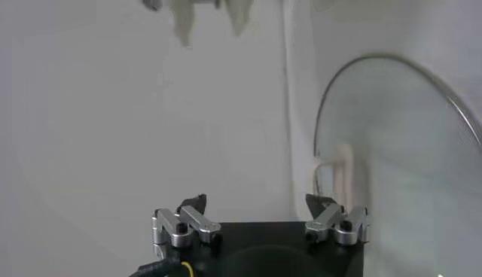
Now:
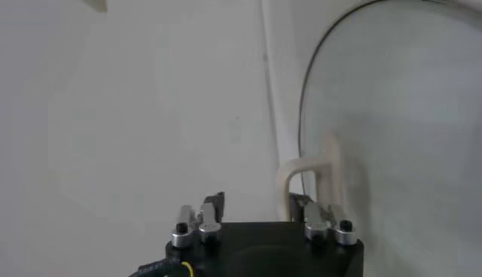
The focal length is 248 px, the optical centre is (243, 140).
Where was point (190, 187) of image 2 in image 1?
[215, 180]
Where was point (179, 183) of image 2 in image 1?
[206, 176]
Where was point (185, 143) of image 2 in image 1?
[213, 142]
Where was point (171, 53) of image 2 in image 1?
[205, 66]
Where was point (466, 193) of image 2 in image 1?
[425, 181]
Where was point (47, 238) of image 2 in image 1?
[91, 220]
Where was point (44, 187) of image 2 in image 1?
[92, 176]
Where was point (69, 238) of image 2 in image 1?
[110, 220]
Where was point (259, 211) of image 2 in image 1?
[272, 203]
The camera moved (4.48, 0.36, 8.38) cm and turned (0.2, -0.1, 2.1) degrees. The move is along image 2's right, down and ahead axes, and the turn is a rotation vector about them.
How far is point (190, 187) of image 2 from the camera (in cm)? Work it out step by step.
Same point in image 1: (215, 180)
Lens distortion: small
Corrected for the turn = (215, 180) rotated by (-0.2, 0.1, -2.1) degrees = (217, 182)
Disparity in x = 217 - 190 = 27 px
Pixels from centre = 217 - 243 = -26 px
Depth = (focal length * move right - pixels from centre * move ahead) / disparity = (248 * 4.48 - (-26) * 8.38) / 27 = (1111.04 - (-217.88)) / 27 = 1328.92 / 27 = 49.2 cm
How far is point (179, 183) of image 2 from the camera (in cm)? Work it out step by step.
Same point in image 1: (206, 176)
Lens distortion: small
Corrected for the turn = (206, 176) rotated by (-0.2, 0.1, -2.1) degrees = (208, 178)
Disparity in x = 208 - 179 = 29 px
Pixels from centre = 208 - 243 = -35 px
Depth = (focal length * move right - pixels from centre * move ahead) / disparity = (248 * 4.48 - (-35) * 8.38) / 29 = (1111.04 - (-293.3)) / 29 = 1404.34 / 29 = 48.4 cm
